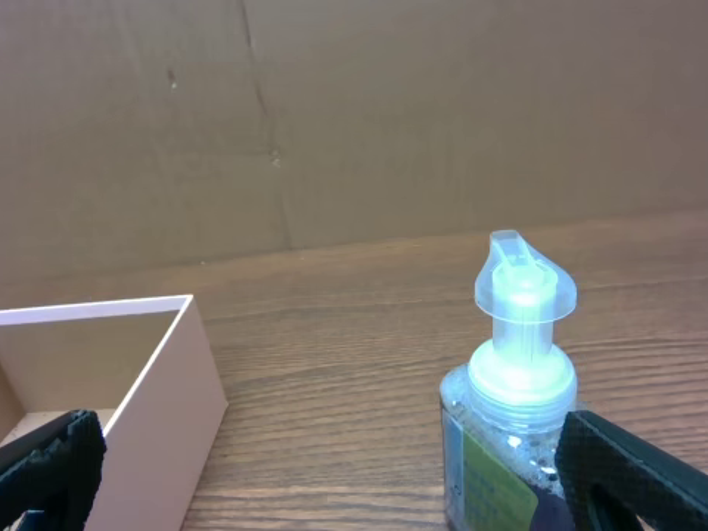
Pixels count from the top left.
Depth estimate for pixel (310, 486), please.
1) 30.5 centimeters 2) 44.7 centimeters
1)
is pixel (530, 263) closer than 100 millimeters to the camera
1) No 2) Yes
1)
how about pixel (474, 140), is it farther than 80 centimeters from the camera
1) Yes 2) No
2)
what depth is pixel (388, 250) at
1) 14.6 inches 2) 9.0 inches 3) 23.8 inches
3)
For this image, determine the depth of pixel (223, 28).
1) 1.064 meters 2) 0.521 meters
2)
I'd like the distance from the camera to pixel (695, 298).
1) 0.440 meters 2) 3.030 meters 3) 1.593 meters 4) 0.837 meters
1)
